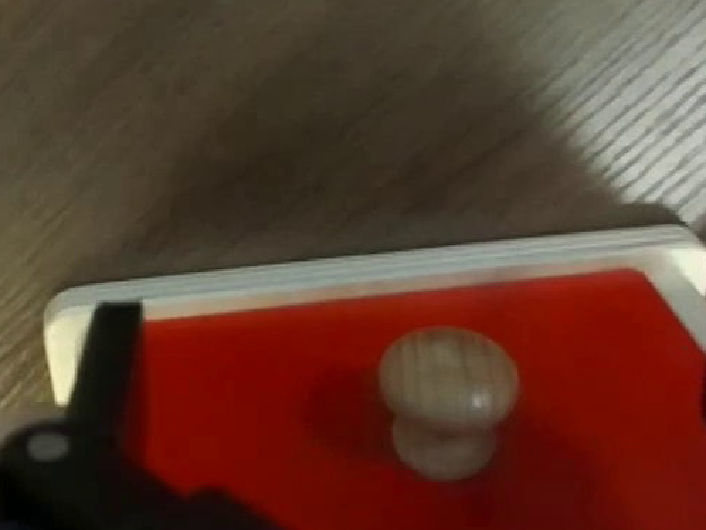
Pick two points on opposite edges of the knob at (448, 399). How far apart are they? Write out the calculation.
Real size: about 2.5 cm
Opposite edges: (448, 328), (448, 481)
Size in pixels = 481 - 328 = 153 px
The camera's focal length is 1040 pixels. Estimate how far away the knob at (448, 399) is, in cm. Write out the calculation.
Depth = focal length * real size / size in pixels = 1040 * 2.5 / 153 = 17.0 cm
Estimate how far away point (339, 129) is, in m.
0.211
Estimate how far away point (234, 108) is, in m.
0.206
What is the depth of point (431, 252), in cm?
22.7
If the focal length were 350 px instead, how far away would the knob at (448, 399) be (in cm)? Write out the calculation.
Depth = focal length * real size / size in pixels = 350 * 2.5 / 153 = 5.7 cm
